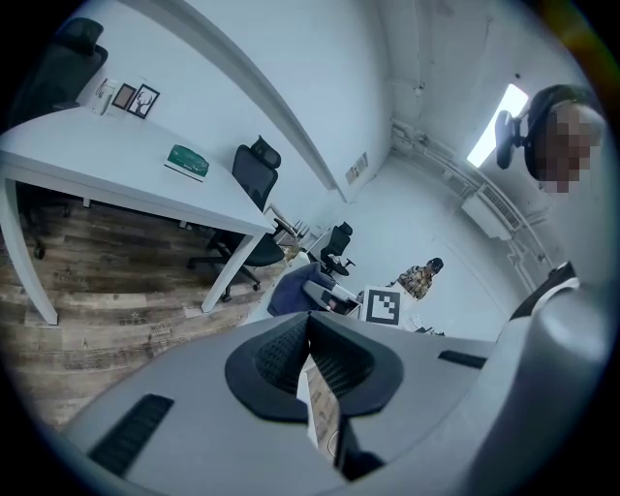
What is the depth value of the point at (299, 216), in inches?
about 97 in
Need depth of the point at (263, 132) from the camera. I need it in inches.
about 44 in
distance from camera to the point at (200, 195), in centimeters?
about 40 cm
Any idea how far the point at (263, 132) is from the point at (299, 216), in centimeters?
about 148 cm
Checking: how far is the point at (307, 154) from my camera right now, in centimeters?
about 162 cm
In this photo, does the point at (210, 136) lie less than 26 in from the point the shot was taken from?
no
